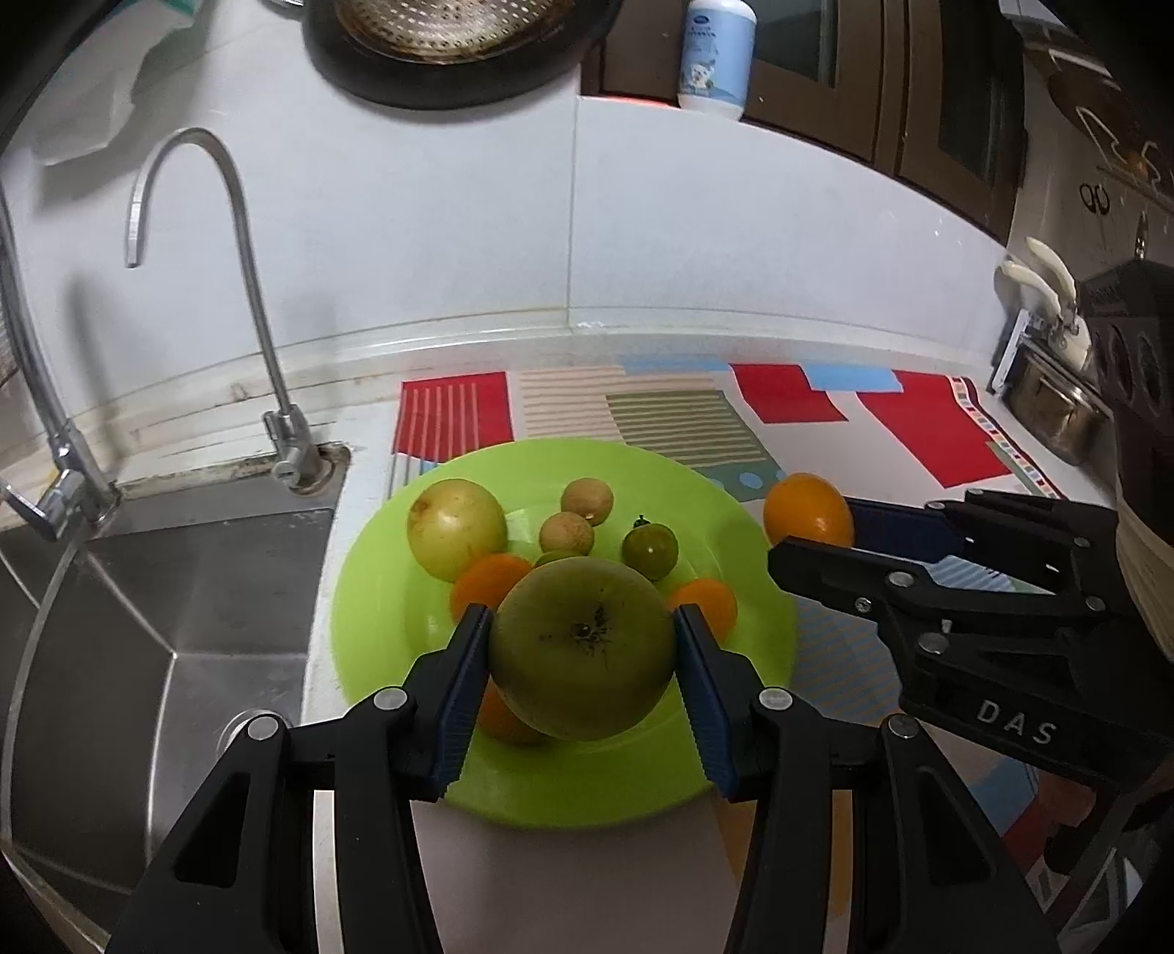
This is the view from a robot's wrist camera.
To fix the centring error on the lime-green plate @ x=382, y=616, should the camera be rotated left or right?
left

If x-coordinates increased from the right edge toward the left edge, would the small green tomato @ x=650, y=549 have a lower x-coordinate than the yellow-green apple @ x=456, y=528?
yes

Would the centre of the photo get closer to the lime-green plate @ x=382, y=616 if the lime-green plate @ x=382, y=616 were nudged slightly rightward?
yes

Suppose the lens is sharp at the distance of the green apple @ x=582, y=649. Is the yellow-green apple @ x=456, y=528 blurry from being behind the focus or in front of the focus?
behind the focus

